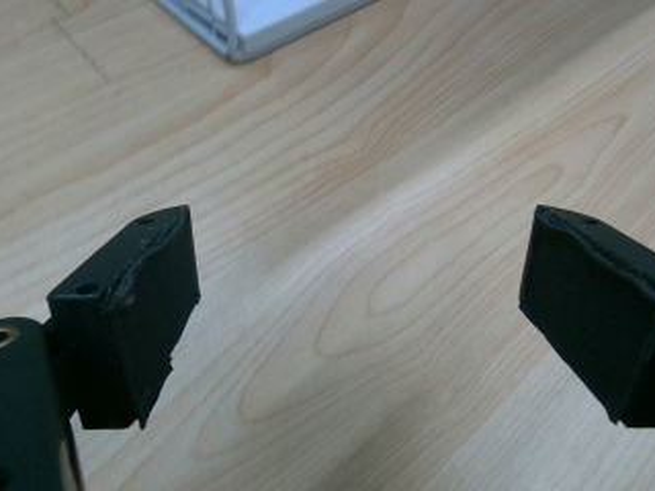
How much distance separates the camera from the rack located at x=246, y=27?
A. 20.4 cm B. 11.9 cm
A.
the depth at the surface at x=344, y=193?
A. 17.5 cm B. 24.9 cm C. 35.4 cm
A.
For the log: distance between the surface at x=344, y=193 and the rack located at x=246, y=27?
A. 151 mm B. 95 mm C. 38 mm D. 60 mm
B.
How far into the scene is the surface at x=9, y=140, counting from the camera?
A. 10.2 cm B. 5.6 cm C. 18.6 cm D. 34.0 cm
C.
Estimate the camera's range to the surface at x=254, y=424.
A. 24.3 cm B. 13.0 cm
B.
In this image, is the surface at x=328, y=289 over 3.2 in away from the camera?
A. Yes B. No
A.
